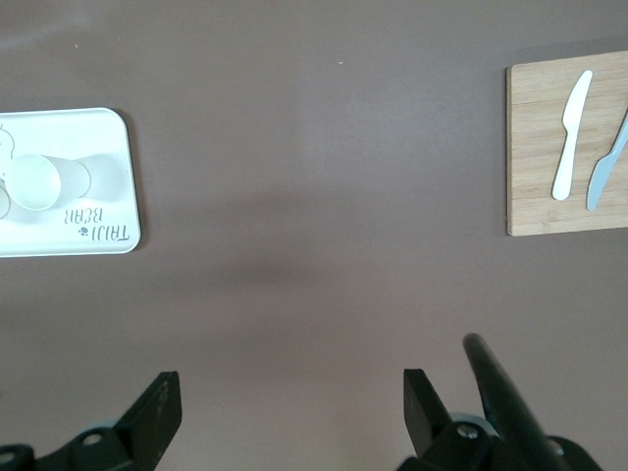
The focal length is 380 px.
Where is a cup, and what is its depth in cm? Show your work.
Location: (40, 182)
Edges: (47, 156), (47, 208)
Size in pixels = 208 − 156 = 52 px
Actual size ≈ 7.2 cm
Distance from the camera = focal length × actual size / size in pixels = 380 × 7.2 / 52 = 52.6 cm
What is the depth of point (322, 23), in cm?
52.3
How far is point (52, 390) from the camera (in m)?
0.66
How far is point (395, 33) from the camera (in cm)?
52.1
